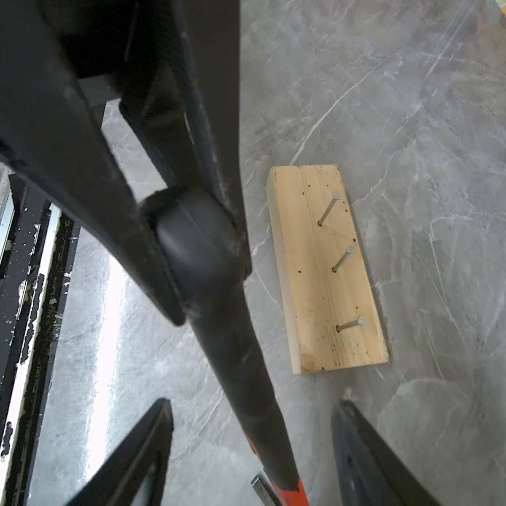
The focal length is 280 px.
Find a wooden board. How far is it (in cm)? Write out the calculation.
Position in the image: (326, 281)
Edge pixels: (310, 165), (341, 368)
Size in the image = √((341 − 310)² + (368 − 165)²) = 205 px
Physical size ≈ 20.0 cm
Distance from the camera = focal length × physical size ÷ size in the image = 280 × 20.0 ÷ 205 = 27.3 cm
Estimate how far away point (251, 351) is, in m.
0.092
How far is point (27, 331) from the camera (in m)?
0.272
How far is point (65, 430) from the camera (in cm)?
24.5
